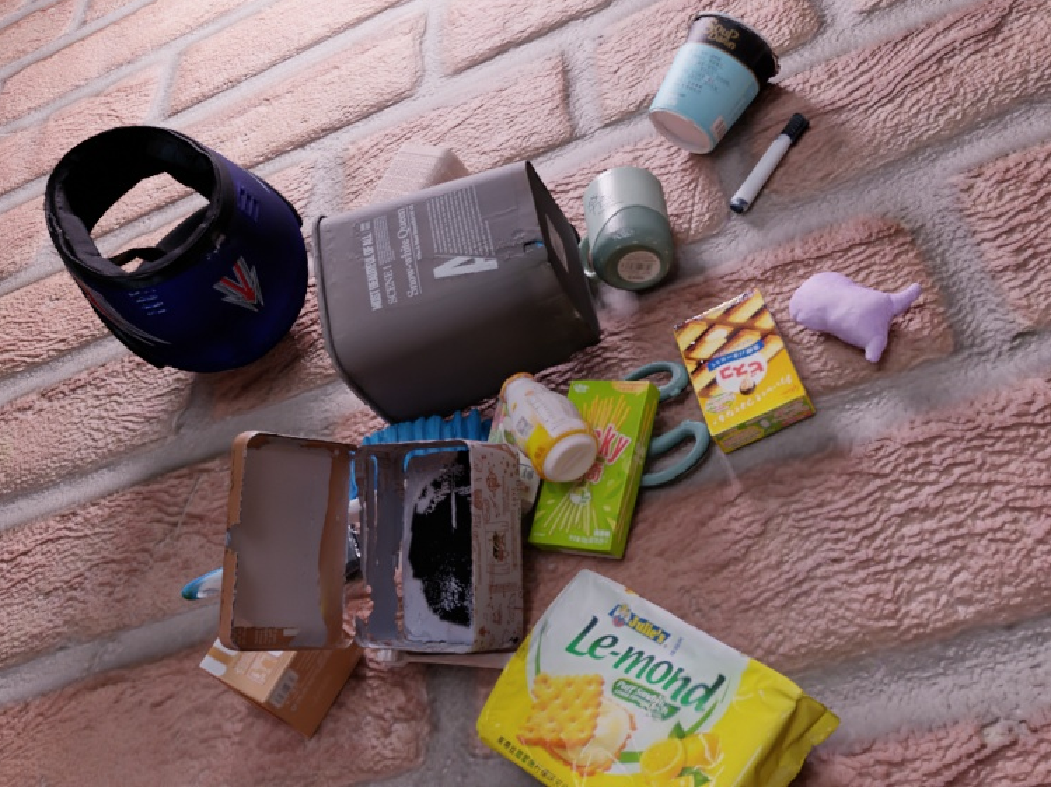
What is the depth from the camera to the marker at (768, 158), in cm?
129.3
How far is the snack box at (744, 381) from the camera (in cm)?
113.3
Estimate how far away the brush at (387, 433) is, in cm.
119.3
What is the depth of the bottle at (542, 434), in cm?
112.2
